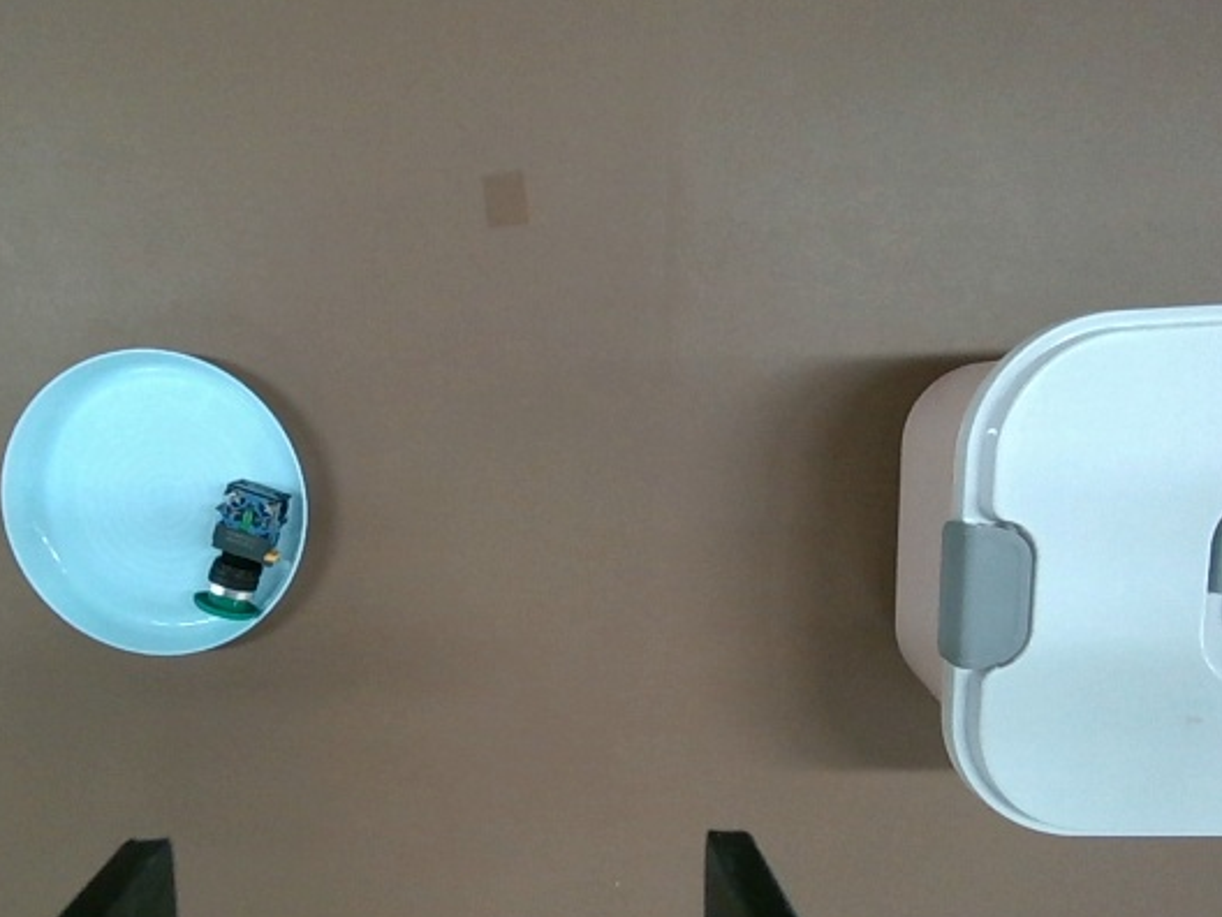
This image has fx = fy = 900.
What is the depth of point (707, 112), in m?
0.502
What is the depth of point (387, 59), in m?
0.503
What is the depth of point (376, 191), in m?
0.515
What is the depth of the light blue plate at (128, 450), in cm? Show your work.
True size ~ 18.3 cm
Edges: (1, 502), (306, 502)
Size in the image = 306 - 1 = 305 px
Depth = focal length * true size / size in the image = 900 * 18.3 / 305 = 54.0 cm
